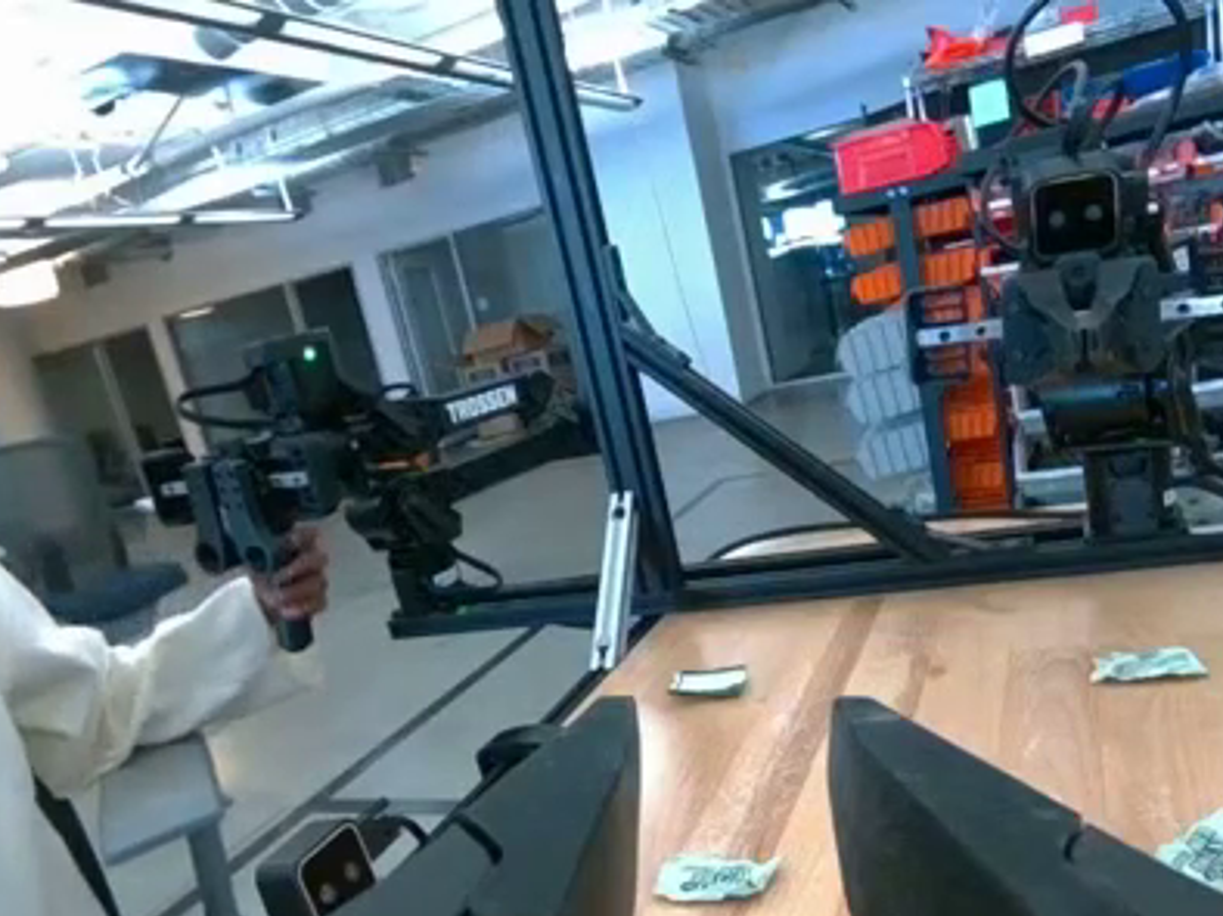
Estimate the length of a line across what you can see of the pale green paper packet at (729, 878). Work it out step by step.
Physical size: about 5.1 cm
Edges: (659, 878), (771, 878)
Size in the image = 771 - 659 = 112 px
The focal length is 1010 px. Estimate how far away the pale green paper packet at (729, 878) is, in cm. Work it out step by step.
Distance = focal length * physical size / size in the image = 1010 * 5.1 / 112 = 46.0 cm
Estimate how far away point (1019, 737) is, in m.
0.50
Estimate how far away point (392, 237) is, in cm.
466.5
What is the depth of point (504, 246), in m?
4.67
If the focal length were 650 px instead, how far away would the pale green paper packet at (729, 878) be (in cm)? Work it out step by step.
Distance = focal length * physical size / size in the image = 650 * 5.1 / 112 = 29.6 cm
